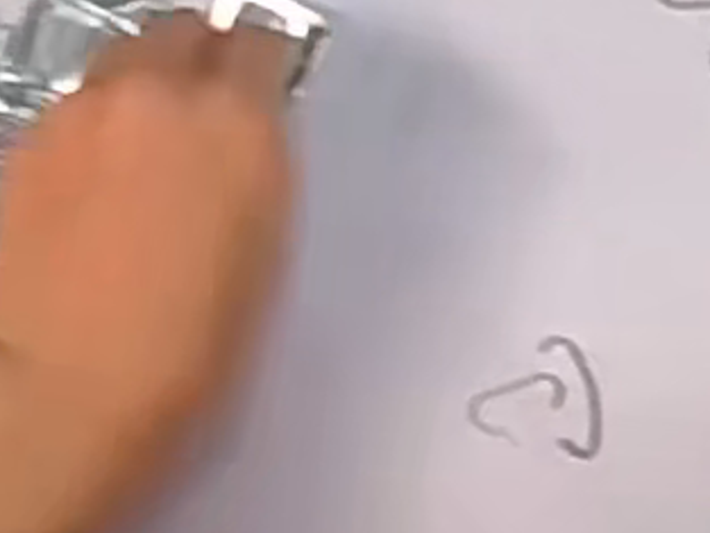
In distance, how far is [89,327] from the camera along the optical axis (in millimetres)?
325

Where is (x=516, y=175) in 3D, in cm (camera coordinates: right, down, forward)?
(4.5, -2.5, 43.8)

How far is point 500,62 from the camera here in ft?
1.47

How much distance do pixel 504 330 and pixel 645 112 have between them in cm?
7.7

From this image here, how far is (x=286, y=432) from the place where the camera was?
1.344ft

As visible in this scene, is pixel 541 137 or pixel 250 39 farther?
pixel 541 137

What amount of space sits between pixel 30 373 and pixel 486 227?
0.514 feet

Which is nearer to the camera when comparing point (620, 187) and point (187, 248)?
point (187, 248)

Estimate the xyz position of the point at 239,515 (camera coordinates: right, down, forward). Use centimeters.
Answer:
(-3.0, 6.4, 40.2)

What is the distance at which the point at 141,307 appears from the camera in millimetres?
330

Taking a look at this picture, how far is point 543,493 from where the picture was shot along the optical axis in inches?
16.06

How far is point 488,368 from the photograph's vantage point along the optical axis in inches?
16.49

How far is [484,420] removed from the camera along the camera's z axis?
0.41 metres

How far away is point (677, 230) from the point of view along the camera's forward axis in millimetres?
434

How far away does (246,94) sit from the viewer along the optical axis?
1.161 feet

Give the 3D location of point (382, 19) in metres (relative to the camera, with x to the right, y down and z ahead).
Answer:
(0.008, -0.071, 0.452)

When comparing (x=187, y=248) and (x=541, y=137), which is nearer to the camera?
(x=187, y=248)

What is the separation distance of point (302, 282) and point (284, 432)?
4.1 cm

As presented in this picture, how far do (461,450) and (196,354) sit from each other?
0.10 meters

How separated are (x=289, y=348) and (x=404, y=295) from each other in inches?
1.37

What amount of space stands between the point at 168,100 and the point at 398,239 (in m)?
0.10
